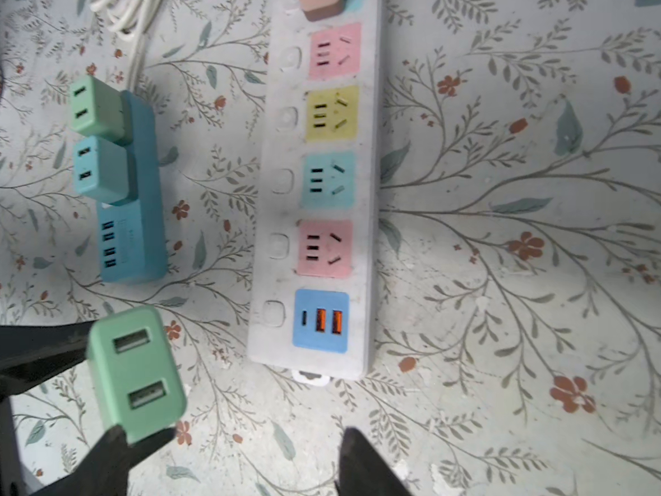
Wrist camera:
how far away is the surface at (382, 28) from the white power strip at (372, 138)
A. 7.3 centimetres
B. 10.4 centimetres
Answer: A. 7.3 centimetres
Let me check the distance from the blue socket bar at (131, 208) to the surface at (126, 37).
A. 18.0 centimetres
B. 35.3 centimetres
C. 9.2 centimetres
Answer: A. 18.0 centimetres
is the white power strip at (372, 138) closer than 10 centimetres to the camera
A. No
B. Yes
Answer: A. No
